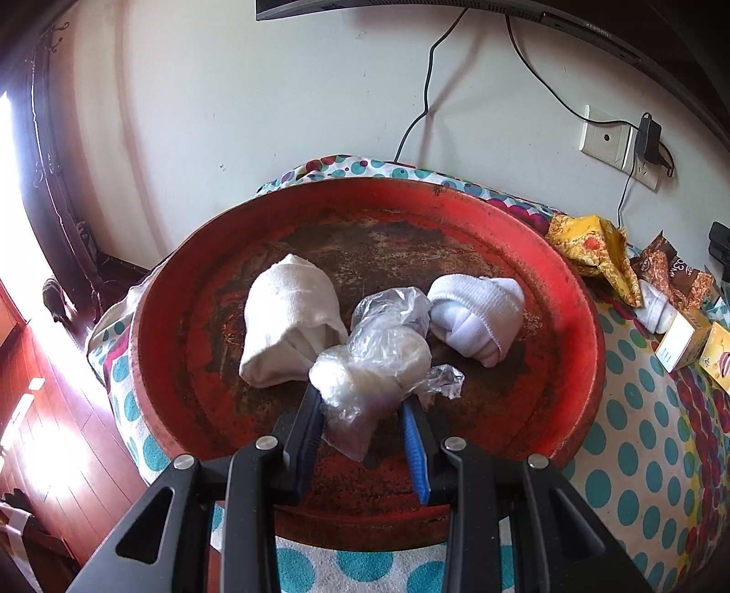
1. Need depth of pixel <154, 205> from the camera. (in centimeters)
77.7 cm
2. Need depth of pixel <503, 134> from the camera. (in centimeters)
33.0 cm
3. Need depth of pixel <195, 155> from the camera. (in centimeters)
56.7 cm
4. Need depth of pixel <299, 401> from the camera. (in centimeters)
14.5 cm
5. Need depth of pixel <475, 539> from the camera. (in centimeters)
4.0 cm
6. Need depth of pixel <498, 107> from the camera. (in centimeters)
30.2 cm
